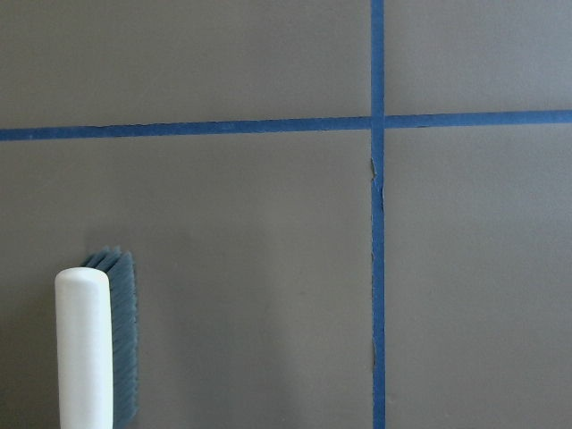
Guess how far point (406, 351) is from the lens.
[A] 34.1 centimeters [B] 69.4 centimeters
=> [A]
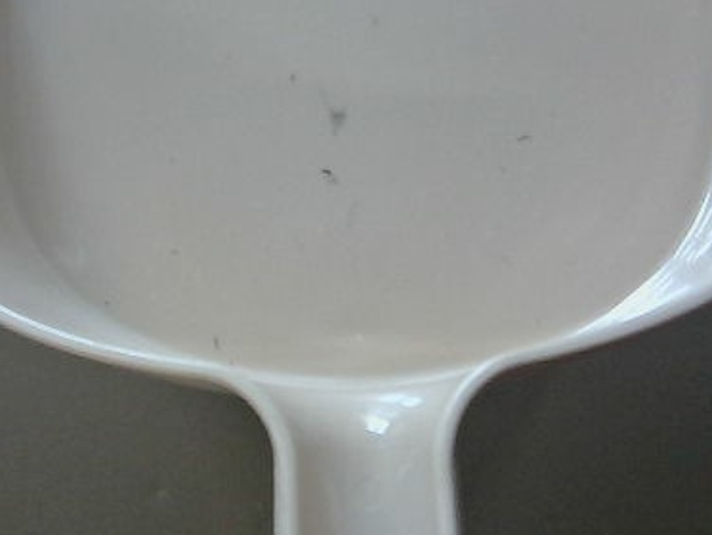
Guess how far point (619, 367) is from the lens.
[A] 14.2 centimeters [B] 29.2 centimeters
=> [B]
